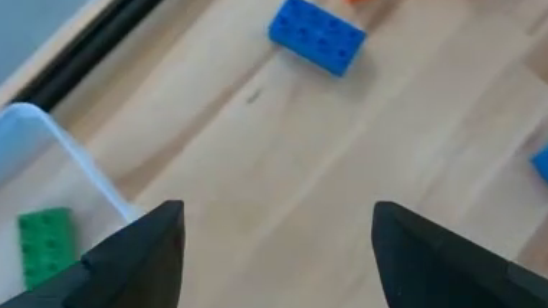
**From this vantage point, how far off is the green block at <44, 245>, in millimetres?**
308 mm

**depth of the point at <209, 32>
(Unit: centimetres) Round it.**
36 cm

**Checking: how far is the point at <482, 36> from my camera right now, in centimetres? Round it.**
36 cm

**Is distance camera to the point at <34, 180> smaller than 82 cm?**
yes

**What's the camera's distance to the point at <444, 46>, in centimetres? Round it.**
36 cm

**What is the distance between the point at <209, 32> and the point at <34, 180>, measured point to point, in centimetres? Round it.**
17 cm

